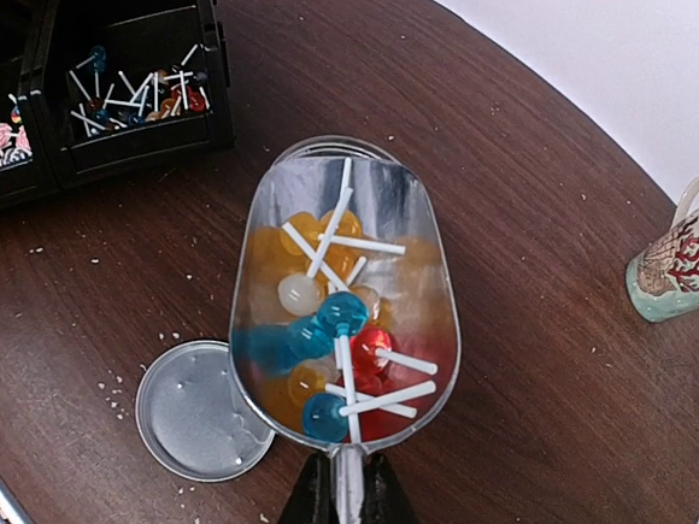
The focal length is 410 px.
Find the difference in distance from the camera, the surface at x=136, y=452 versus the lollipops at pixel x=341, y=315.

around 3.6 in

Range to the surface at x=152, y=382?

around 8.9 in

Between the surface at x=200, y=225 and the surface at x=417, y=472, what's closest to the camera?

the surface at x=417, y=472

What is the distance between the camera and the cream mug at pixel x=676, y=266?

around 11.4 in

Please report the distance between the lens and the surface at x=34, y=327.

around 8.7 in

